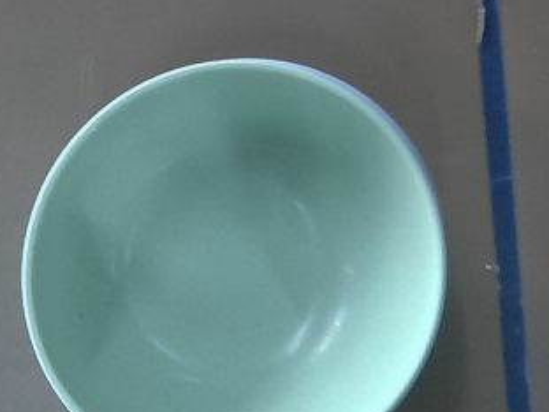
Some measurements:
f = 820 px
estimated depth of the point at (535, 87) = 32.7cm
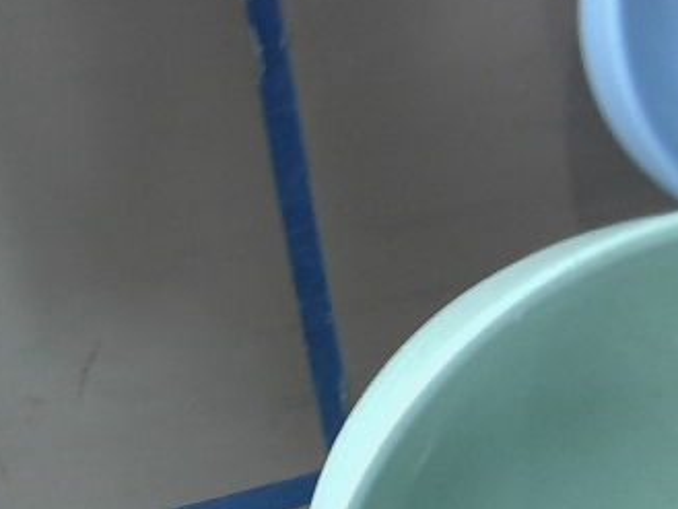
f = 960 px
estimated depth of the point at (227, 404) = 28.2cm
